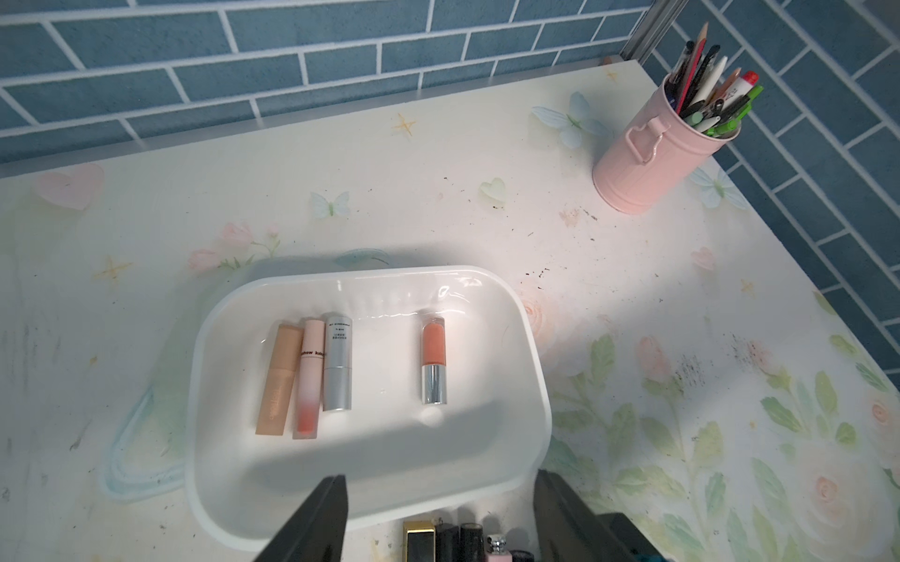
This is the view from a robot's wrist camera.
Input: What depth would a depth sensor at the camera report for the storage box at pixel 533,359?
A. 7 centimetres B. 25 centimetres C. 13 centimetres D. 4 centimetres
Output: B
Input: Check the length of the storage box at pixel 533,359.
A. 25 centimetres B. 43 centimetres C. 14 centimetres
Output: A
